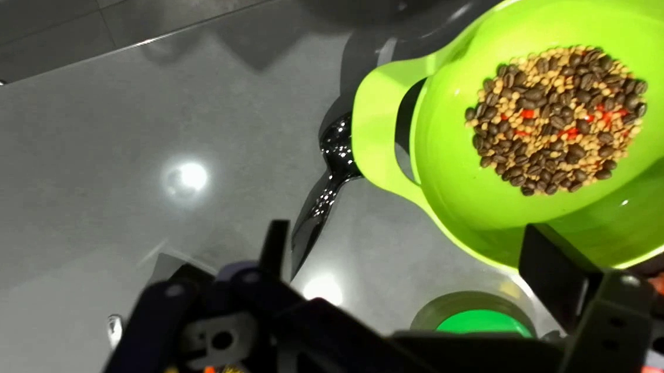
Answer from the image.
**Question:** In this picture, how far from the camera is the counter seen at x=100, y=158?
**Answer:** 44.0 cm.

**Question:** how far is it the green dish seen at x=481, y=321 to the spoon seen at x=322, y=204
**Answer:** 17.9 cm.

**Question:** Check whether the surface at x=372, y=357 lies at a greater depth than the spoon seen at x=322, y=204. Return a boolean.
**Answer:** False

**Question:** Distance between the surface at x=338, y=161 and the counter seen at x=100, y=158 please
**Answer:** 25.2 cm.

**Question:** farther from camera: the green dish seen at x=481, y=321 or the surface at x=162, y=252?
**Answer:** The surface at x=162, y=252.

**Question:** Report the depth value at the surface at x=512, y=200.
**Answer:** 35.2 cm.

